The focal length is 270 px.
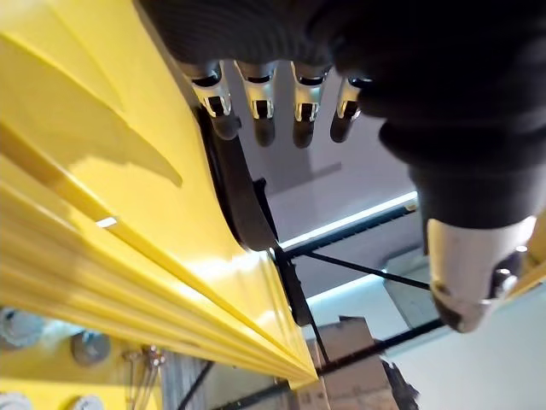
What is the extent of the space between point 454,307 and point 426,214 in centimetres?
3.5

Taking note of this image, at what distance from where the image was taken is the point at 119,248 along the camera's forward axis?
9.0 cm

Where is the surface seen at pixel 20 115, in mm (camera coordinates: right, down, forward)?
(-62, -25, 64)

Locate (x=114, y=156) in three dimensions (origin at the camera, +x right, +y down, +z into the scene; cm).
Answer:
(-6.1, -2.3, 9.9)

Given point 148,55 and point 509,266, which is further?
point 148,55

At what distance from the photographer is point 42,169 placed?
69mm

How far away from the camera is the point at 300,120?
0.535ft

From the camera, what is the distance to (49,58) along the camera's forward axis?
0.254ft

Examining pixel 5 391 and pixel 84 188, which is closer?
pixel 84 188

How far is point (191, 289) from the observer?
0.425 feet

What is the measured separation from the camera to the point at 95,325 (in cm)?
10.5

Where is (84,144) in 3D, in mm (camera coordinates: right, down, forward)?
(-59, -23, 81)

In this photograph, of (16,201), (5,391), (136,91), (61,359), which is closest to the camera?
(16,201)

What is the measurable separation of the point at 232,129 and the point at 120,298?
0.320ft

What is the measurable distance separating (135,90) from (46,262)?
11.3 centimetres

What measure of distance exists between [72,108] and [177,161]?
0.108 m

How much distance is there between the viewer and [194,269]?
0.429 ft

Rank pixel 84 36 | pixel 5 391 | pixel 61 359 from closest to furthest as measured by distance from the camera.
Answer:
pixel 84 36, pixel 5 391, pixel 61 359

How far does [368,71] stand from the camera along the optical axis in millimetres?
56

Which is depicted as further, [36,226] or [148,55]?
[148,55]

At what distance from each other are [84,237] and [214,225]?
162mm

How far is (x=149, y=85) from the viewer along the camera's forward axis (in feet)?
0.628
